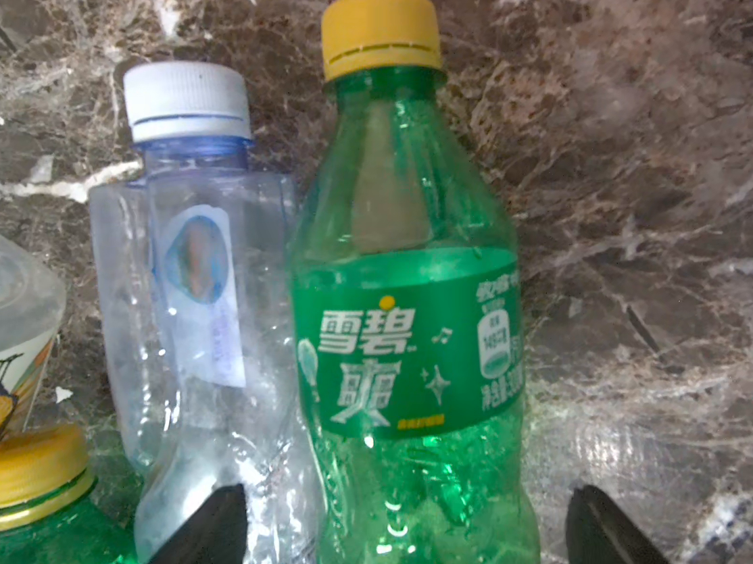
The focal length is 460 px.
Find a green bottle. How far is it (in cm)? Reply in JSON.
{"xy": [406, 239], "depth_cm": 9.9}
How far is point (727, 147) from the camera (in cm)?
13.8
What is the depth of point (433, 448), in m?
0.099
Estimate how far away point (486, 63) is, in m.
0.146
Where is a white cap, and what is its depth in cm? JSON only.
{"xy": [186, 98], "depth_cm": 12.0}
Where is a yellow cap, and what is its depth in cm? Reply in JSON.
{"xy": [379, 25], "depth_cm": 10.6}
